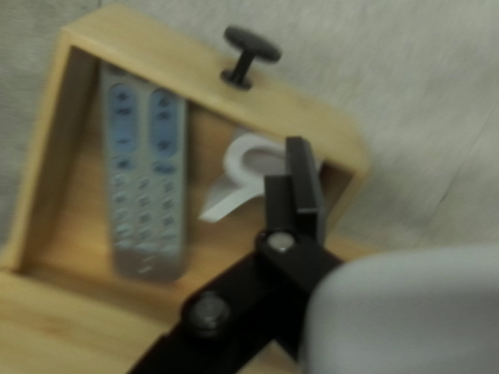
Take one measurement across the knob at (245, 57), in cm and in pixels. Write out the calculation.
True span ≈ 2.8 cm
Edge pixels: (232, 84), (257, 34)
Span in pixels = sqrt((257 - 232)^2 + (84 - 34)^2) = 56 px
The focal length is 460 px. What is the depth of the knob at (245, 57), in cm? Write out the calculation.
Depth = focal length * true span / span in pixels = 460 * 2.8 / 56 = 23.0 cm
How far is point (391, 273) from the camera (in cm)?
7.8
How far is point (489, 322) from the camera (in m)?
0.069
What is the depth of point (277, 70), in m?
0.355
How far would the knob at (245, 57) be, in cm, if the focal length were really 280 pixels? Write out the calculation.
Depth = focal length * true span / span in pixels = 280 * 2.8 / 56 = 14.0 cm
